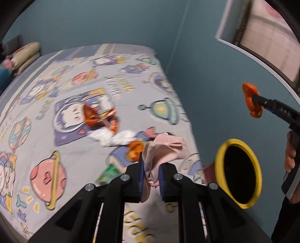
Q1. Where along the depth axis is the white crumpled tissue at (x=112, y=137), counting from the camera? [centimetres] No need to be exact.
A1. 33 centimetres.

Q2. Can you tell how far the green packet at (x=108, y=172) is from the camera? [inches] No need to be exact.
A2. 10 inches.

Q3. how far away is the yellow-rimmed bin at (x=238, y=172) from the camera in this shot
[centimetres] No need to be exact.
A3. 39 centimetres.

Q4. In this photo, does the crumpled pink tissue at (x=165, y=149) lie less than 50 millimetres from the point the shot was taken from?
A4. No.

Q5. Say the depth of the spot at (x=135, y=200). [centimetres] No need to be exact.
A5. 6 centimetres.

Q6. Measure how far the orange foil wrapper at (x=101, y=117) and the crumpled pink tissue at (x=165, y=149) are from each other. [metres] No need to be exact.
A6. 0.32 metres.

